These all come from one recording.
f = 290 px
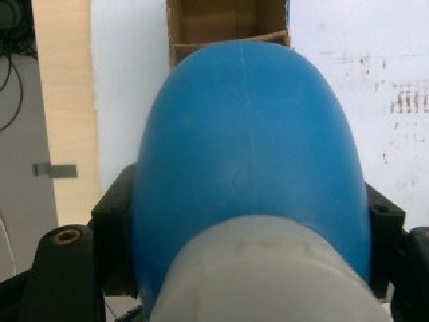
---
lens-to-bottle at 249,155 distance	2.8 inches.
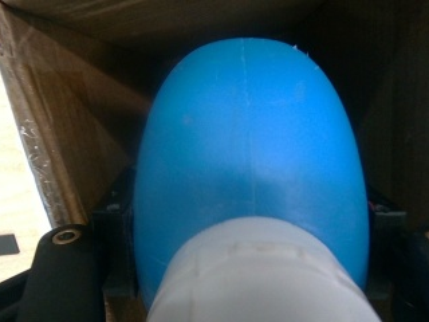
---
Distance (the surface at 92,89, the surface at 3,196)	9.9 inches.
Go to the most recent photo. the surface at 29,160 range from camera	2.7 inches.
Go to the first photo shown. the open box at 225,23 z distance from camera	15.6 inches.
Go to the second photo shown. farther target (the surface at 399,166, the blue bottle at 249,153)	The surface at 399,166.
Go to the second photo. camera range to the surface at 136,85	5.6 inches.
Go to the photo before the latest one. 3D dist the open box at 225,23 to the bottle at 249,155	14.7 inches.
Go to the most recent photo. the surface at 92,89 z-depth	3.8 inches.
